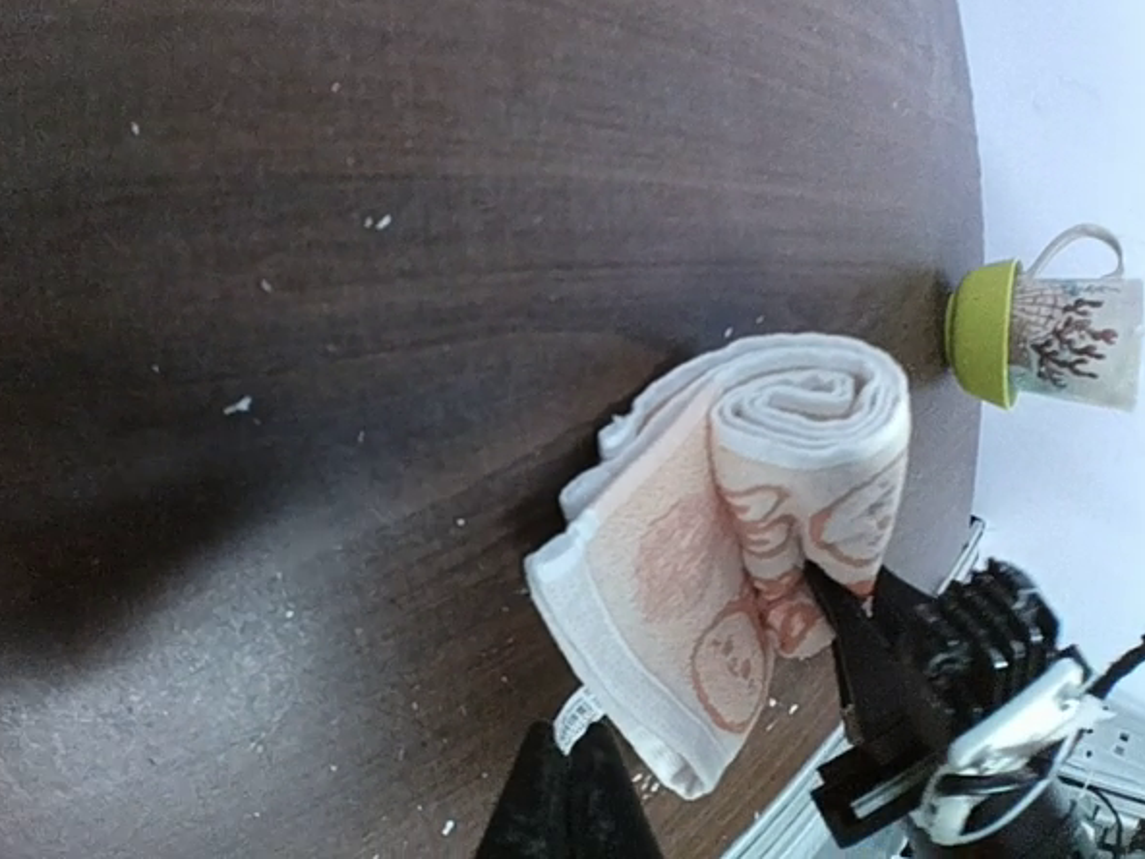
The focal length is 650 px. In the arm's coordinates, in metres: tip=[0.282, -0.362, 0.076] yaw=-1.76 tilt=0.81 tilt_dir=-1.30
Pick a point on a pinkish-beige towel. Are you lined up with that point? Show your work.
Pinkish-beige towel: at (753, 463)
Going straight down, the gripper lands at: (376, 625)
Error right in the image ≈ 0.104 m
Error up in the image ≈ 0.030 m
Image right, in the arm's axes = (cos(yaw), sin(yaw)) = (cos(-1.76), sin(-1.76)) = (-0.188, -0.982)
Image up, in the arm's axes = (-sin(yaw), cos(yaw)) = (0.982, -0.188)
Move = error right * image right + error up * image up = 0.104 * (-0.188, -0.982) + 0.030 * (0.982, -0.188) = (0.010, -0.108) m
New position = tip + move = (0.282, -0.362) + (0.010, -0.108) = (0.292, -0.470) m
Length of the move = sqrt(0.010^2 + (-0.108)^2) = 0.108 m
Lined up (within 0.02 m)? 0.108 >= 0.02, so no
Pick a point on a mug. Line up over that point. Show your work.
Mug: at (1024, 331)
Going straight down, the gripper lands at: (376, 625)
Error right in the image ≈ 0.413 m
Error up in the image ≈ 0.083 m
Image right, in the arm's axes = (cos(yaw), sin(yaw)) = (cos(-1.76), sin(-1.76)) = (-0.188, -0.982)
Image up, in the arm's axes = (-sin(yaw), cos(yaw)) = (0.982, -0.188)
Move = error right * image right + error up * image up = 0.413 * (-0.188, -0.982) + 0.083 * (0.982, -0.188) = (0.004, -0.421) m
New position = tip + move = (0.282, -0.362) + (0.004, -0.421) = (0.286, -0.783) m
Length of the move = sqrt(0.004^2 + (-0.421)^2) = 0.421 m
Already lined up (within 0.02 m)? 0.421 >= 0.02, so no
